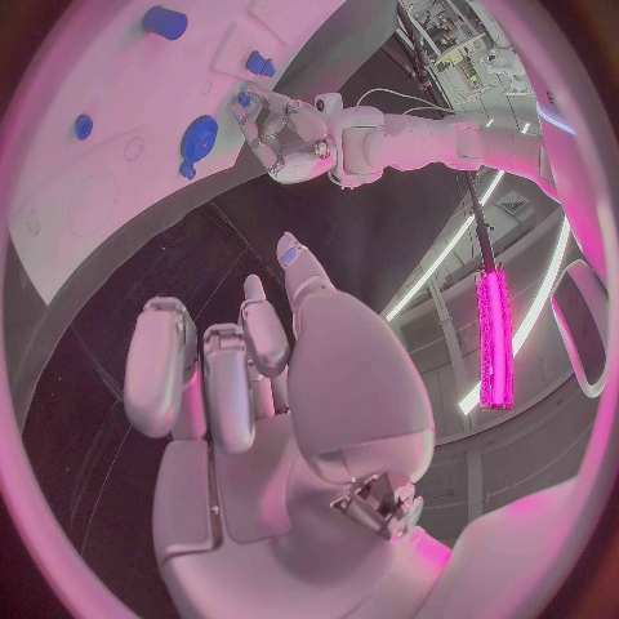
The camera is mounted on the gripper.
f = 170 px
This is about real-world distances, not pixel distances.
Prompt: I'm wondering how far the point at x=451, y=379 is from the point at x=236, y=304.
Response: 8.9 feet

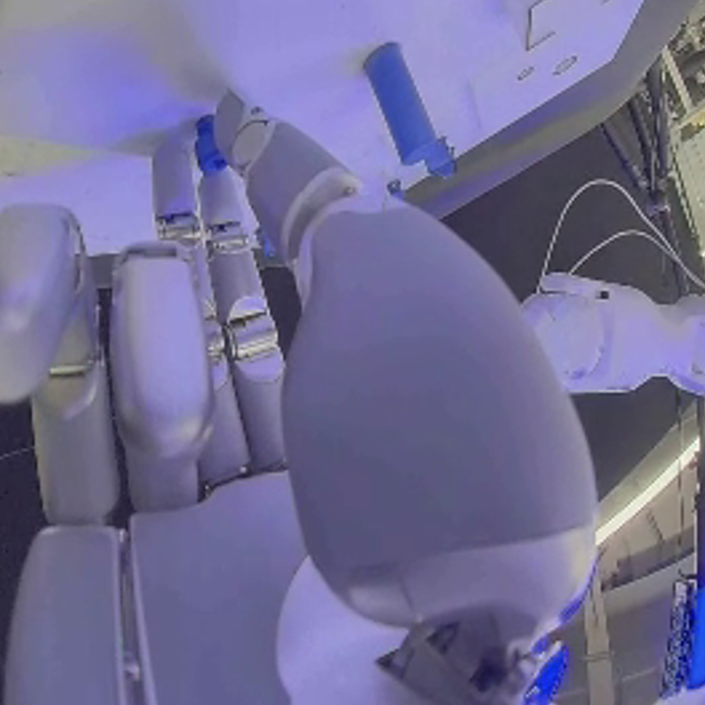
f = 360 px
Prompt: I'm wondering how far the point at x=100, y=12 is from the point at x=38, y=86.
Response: 0.1 feet

